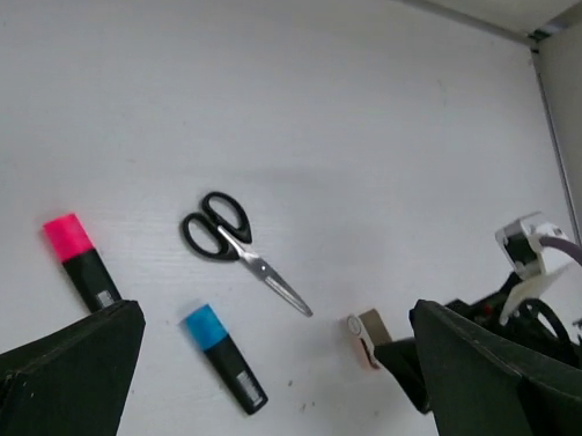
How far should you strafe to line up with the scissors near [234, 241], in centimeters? 5.1 cm to the left, approximately.
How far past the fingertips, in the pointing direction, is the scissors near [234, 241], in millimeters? Roughly 202 mm ahead of the tips.
